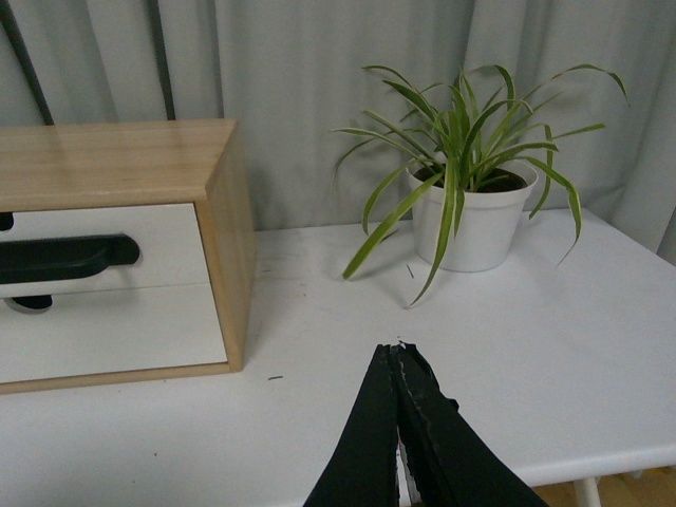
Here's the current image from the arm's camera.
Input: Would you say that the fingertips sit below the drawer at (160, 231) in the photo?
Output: yes
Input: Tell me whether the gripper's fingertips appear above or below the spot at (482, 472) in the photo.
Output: above
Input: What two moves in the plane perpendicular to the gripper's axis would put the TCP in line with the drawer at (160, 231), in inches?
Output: 6.2 in to the left / 3.4 in down
